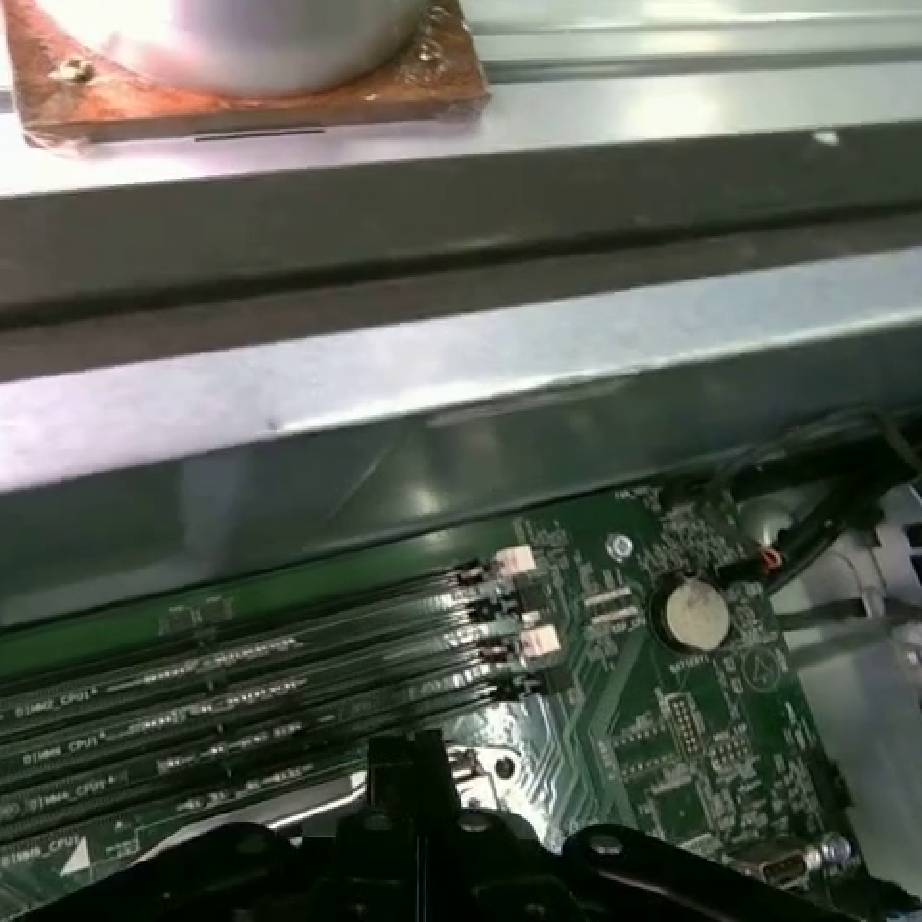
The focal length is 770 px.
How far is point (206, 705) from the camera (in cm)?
18.1
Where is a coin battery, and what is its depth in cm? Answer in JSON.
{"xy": [694, 615], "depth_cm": 21.2}
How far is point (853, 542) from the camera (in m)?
0.259
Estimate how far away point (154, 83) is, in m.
0.240
